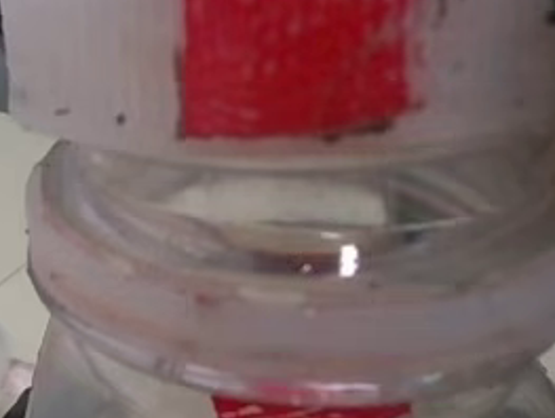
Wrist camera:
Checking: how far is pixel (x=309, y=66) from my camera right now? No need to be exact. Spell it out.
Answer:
Sixty-two millimetres
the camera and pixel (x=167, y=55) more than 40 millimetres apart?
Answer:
Yes
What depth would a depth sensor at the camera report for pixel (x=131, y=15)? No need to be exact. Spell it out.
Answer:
Sixty-three millimetres
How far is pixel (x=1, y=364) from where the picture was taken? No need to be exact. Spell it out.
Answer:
Three hundred seventeen millimetres
